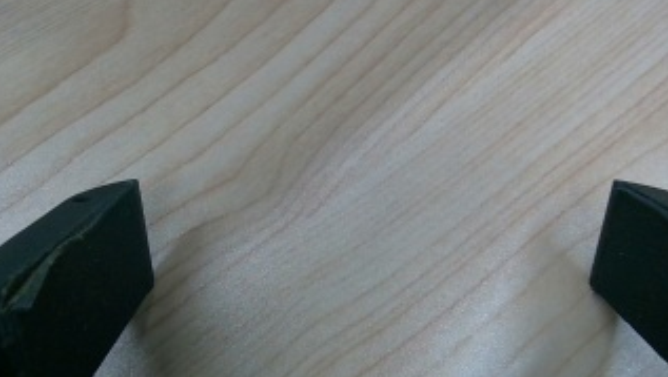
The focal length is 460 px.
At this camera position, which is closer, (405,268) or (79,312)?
(79,312)

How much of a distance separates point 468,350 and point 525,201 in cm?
4.0

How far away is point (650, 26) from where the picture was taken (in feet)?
0.461

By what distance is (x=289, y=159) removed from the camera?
119 mm

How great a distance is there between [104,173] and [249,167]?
0.037m

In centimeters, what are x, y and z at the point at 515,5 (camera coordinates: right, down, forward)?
(5.7, -5.7, 14.3)

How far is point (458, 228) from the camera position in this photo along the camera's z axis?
0.111 m

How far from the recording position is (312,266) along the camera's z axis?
4.20 inches

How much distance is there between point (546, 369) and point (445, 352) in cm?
2.2

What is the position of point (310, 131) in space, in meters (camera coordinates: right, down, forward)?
(-0.006, -0.015, 0.123)

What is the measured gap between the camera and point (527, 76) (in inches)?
5.17

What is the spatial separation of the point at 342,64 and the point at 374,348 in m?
0.079

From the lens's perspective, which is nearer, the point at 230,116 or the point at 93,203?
the point at 93,203

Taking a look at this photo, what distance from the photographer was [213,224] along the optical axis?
11.1 centimetres

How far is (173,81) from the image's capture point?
129 mm

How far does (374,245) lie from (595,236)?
5.4cm

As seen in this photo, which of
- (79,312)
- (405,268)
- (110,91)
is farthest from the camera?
(110,91)

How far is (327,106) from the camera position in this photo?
126mm

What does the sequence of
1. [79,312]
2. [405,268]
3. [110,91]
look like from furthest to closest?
[110,91] > [405,268] > [79,312]

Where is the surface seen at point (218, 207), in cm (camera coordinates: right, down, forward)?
(-2.9, 0.5, 11.3)

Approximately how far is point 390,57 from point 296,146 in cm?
4.0

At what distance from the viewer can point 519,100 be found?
12.8 cm

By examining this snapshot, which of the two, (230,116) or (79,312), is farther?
(230,116)
